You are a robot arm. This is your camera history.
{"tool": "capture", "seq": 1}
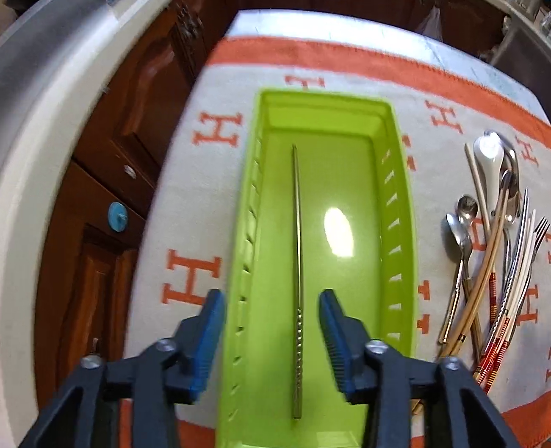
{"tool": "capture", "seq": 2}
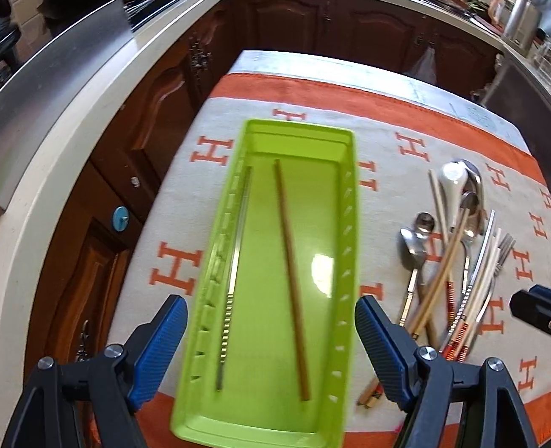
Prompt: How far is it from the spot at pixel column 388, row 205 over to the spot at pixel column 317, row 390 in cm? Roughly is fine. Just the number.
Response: 20

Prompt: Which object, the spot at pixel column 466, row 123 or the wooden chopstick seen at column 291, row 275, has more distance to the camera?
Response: spot at pixel column 466, row 123

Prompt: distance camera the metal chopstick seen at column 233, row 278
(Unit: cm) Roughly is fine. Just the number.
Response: 22

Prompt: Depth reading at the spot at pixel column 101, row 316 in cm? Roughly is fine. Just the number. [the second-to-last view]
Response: 25

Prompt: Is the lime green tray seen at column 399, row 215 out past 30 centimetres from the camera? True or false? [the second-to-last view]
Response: False.

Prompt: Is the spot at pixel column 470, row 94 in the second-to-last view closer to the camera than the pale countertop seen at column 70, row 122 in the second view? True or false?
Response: False.

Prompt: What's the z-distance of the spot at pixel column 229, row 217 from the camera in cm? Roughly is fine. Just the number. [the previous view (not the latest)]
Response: 21

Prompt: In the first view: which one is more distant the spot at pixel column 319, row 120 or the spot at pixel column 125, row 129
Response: spot at pixel column 125, row 129

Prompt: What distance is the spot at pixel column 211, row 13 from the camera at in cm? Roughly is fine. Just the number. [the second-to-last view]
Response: 54

